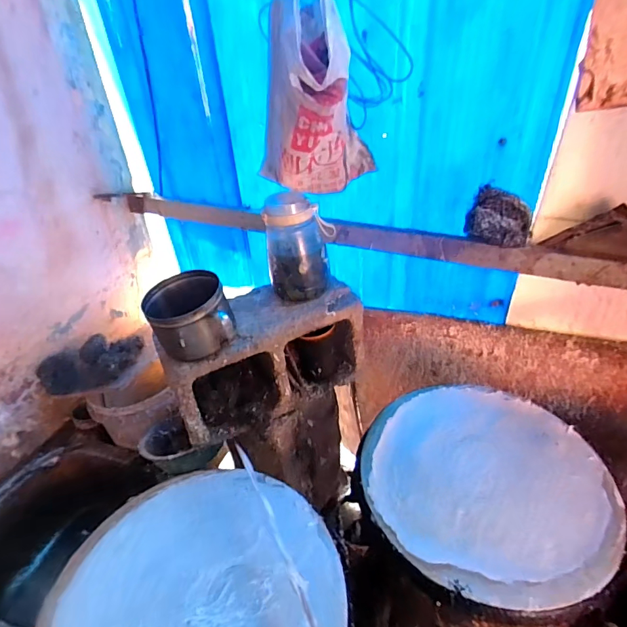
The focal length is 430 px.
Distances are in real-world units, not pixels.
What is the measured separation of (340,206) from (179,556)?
0.68 metres

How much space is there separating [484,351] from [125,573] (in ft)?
2.56

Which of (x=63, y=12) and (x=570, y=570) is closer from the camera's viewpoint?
(x=570, y=570)

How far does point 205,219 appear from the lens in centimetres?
107.2

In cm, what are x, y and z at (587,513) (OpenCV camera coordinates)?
(39.2, 28.7, 60.8)

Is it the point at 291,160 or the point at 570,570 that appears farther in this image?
the point at 291,160

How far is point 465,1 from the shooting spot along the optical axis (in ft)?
2.01

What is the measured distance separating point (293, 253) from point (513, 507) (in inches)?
21.00

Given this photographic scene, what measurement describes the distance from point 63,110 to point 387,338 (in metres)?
0.89

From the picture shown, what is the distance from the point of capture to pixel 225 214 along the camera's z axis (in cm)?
102.1

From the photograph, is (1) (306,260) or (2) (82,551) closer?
(2) (82,551)

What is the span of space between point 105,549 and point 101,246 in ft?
2.46

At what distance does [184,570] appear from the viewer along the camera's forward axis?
545 mm

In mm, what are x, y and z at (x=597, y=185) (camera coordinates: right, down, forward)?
(450, -203, 675)

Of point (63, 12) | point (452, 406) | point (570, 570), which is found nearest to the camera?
point (570, 570)

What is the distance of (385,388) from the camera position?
3.811 feet

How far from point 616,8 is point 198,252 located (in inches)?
37.88

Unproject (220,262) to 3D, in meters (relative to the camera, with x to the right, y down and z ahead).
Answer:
(-0.252, -0.138, 1.155)

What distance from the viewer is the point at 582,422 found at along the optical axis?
3.119 ft

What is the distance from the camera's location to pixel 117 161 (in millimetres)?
1090

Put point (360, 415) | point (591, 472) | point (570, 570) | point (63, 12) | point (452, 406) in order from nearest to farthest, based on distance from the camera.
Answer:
point (570, 570)
point (591, 472)
point (452, 406)
point (63, 12)
point (360, 415)

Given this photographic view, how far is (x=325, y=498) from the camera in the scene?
41.83 inches

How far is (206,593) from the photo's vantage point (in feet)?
1.73
